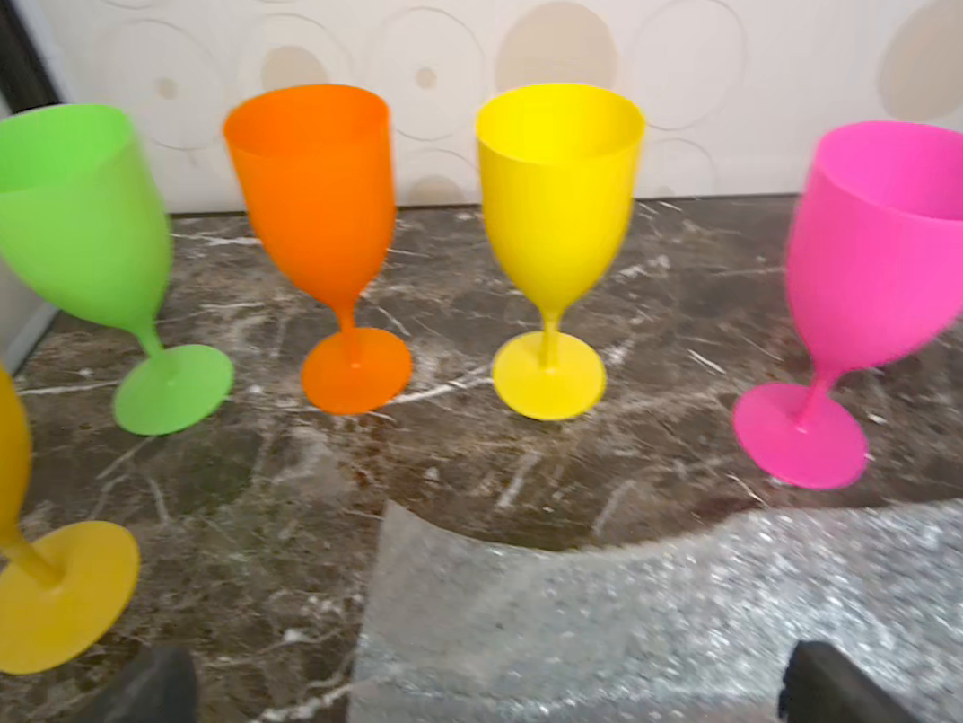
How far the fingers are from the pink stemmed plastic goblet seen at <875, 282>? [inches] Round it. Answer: 9 inches
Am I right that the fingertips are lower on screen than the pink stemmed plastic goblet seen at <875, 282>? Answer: yes
